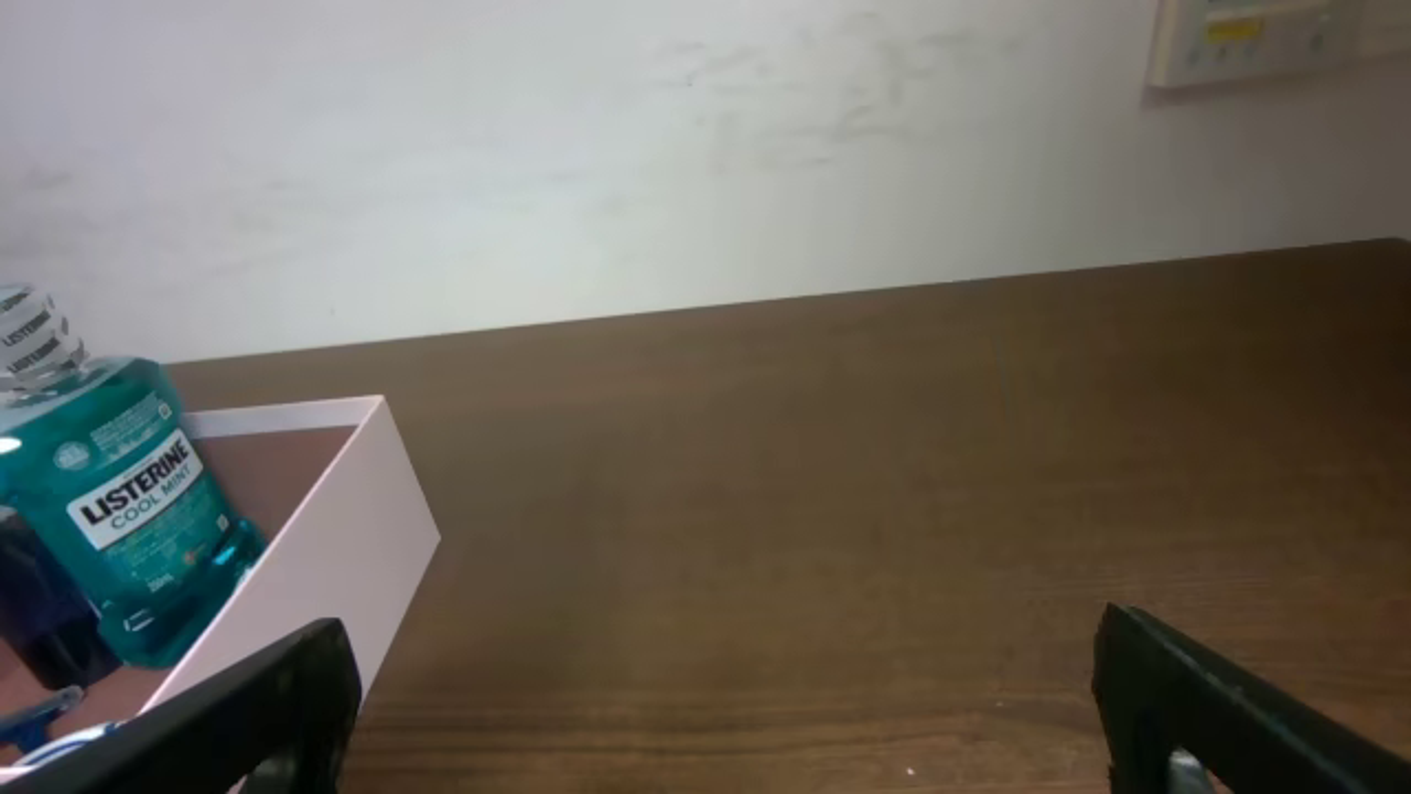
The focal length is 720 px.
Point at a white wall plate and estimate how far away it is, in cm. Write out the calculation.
Pixel: (1277, 34)
Edge pixels: (1154, 45), (1354, 45)
Span in the image = 1354 - 1154 = 200 px
Actual span ≈ 13.3 cm
Distance = focal length * actual span / span in the image = 720 * 13.3 / 200 = 47.9 cm
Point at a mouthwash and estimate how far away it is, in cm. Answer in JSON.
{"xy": [122, 508], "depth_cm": 30.1}
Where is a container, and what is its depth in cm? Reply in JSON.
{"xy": [353, 530], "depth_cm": 31.3}
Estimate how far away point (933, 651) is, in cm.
29.5
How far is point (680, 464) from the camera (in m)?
0.43
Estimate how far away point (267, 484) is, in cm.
38.5
